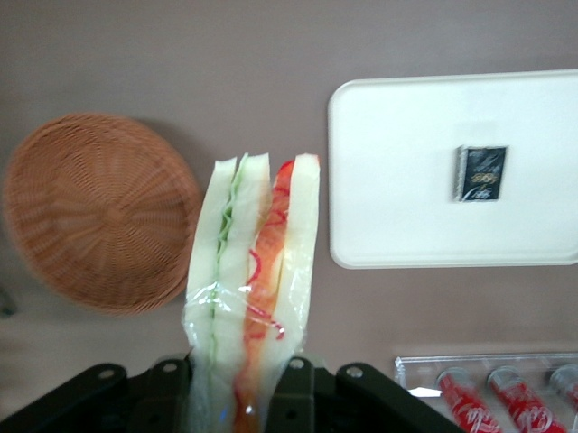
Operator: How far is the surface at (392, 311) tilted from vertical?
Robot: 90°.
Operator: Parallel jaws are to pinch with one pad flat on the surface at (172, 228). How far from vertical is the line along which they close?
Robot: 4°.
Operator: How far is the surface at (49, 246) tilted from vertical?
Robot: 42°.
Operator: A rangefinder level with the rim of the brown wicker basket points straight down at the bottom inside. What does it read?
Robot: 0.043 metres.
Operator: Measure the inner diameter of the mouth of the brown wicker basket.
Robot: 0.272 metres.
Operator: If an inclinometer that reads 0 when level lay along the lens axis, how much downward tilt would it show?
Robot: 74°.
